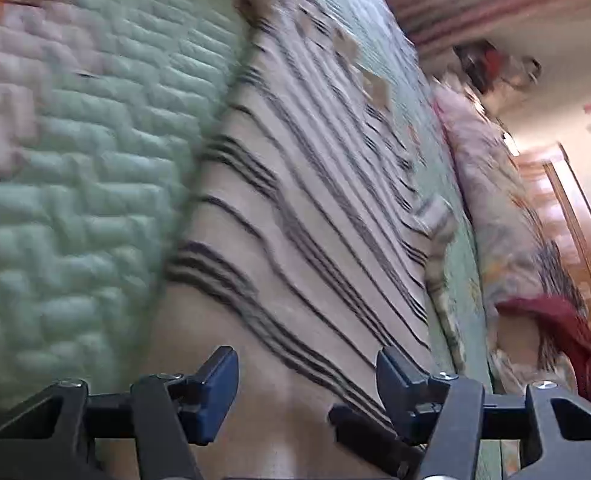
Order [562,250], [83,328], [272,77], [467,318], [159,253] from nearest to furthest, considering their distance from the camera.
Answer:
[83,328] < [159,253] < [272,77] < [467,318] < [562,250]

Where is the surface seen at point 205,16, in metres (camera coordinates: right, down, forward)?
(-0.073, -0.178, 0.328)

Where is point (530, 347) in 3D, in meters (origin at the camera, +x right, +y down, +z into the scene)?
(0.582, 0.266, 1.004)

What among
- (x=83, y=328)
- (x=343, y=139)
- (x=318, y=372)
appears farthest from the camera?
(x=343, y=139)

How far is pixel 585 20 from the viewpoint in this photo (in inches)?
85.23

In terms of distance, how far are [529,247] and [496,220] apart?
0.13 m

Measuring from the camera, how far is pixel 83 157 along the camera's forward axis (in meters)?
0.18

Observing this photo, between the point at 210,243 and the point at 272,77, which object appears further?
the point at 272,77

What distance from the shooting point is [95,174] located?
0.622 ft

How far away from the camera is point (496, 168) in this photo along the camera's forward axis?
150.9 cm

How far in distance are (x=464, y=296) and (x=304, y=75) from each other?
68.0 cm

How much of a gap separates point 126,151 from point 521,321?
1.10 meters

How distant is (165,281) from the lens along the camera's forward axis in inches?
8.20

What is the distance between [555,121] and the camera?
7.256 feet

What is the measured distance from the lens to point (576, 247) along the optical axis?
1.63 metres

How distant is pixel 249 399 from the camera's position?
0.22 meters

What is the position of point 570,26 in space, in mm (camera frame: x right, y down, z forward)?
(1694, -1345, 2219)

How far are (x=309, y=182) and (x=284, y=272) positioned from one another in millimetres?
100

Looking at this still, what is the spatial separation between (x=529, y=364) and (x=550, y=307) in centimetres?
17.5

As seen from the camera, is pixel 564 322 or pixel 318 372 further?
pixel 564 322

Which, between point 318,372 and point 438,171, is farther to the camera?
point 438,171

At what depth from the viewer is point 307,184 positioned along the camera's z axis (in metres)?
0.35

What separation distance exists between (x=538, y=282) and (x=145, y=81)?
1203 millimetres
